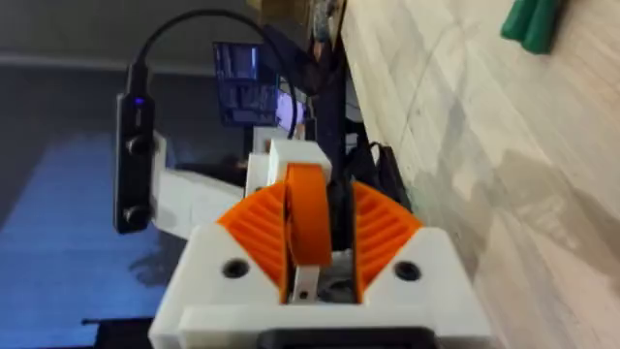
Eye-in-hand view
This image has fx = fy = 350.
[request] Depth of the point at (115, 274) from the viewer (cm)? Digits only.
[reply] 143
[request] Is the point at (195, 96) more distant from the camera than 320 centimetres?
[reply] Nope
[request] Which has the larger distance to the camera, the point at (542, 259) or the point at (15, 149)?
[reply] point at (15, 149)
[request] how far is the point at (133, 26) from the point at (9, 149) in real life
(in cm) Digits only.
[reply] 78
